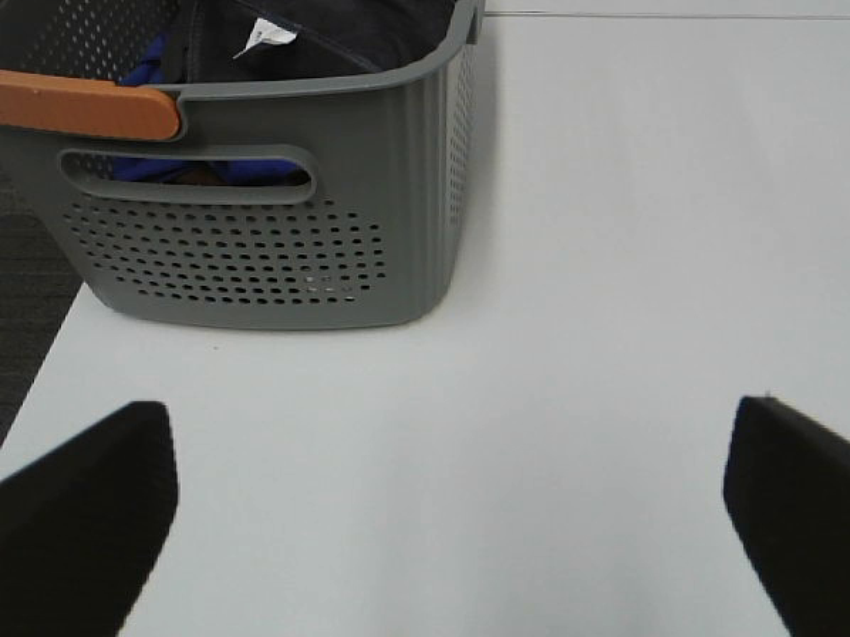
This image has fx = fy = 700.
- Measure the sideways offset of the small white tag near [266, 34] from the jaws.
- My estimate is 11.1 centimeters left.
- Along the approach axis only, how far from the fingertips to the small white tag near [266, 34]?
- Around 36.3 centimeters forward.
